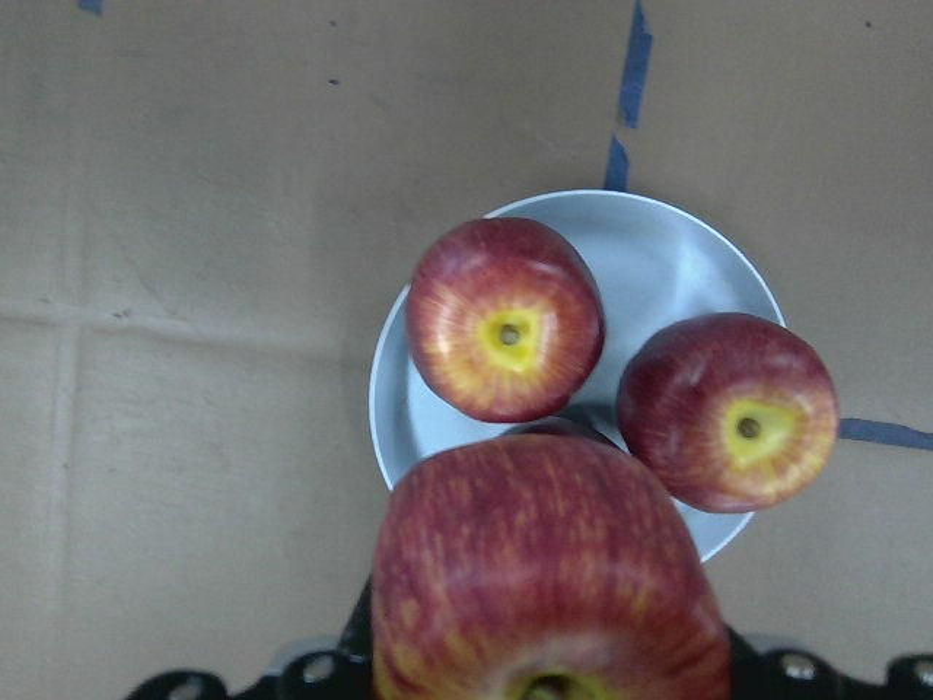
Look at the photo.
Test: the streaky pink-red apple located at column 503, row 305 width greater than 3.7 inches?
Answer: Nope.
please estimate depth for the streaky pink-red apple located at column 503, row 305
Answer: From where the picture was taken, the streaky pink-red apple located at column 503, row 305 is about 23.2 centimeters away.
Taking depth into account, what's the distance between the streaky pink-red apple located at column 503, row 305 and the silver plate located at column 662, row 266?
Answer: The segment joining the streaky pink-red apple located at column 503, row 305 and the silver plate located at column 662, row 266 has a length of 9.7 centimeters.
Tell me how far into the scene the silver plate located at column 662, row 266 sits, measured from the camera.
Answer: In camera coordinates, the silver plate located at column 662, row 266 has a depth of 29.3 centimeters.
